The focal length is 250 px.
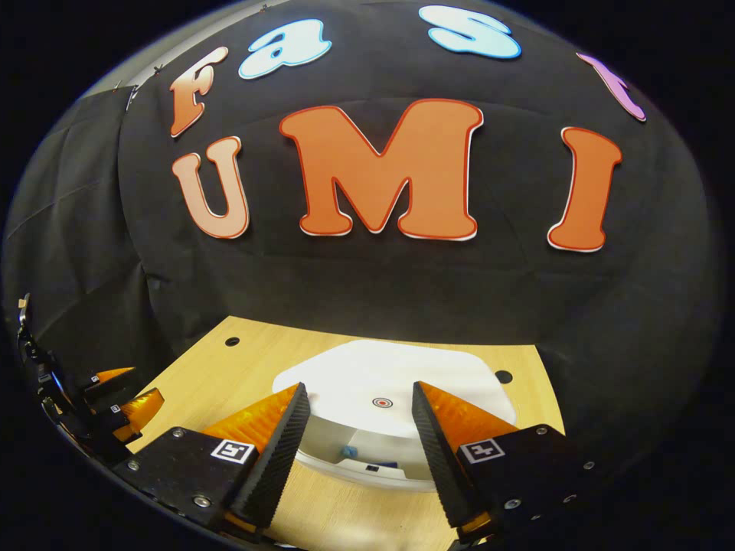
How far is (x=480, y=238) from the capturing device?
40.7 cm

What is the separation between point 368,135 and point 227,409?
28.49 inches

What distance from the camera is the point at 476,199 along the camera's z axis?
14.42 inches

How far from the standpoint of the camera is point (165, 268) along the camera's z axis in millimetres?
601

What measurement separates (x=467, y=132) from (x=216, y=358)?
88.0cm

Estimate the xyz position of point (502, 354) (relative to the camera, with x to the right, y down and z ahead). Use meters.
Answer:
(0.376, 0.244, 0.569)

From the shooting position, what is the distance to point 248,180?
1.479 feet

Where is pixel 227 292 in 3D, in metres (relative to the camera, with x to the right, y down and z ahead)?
(-0.456, 0.062, 0.706)

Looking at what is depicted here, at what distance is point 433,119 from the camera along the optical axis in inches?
11.66

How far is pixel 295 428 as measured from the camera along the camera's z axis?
100 mm

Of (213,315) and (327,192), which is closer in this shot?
(327,192)

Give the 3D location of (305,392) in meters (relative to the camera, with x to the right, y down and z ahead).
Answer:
(-0.039, 0.085, 0.135)

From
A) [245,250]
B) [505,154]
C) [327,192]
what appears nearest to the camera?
[505,154]

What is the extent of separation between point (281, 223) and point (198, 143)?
1.116ft

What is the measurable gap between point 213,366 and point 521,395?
83.6cm

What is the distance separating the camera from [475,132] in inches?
11.58

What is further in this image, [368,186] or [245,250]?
[245,250]

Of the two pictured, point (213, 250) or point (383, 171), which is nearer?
point (383, 171)

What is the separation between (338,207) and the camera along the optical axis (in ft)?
1.433

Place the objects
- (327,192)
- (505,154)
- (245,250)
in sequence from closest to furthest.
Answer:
(505,154), (327,192), (245,250)

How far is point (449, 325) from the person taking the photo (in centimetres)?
55.9

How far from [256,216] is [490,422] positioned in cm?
57.1

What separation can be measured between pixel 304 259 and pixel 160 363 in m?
0.738
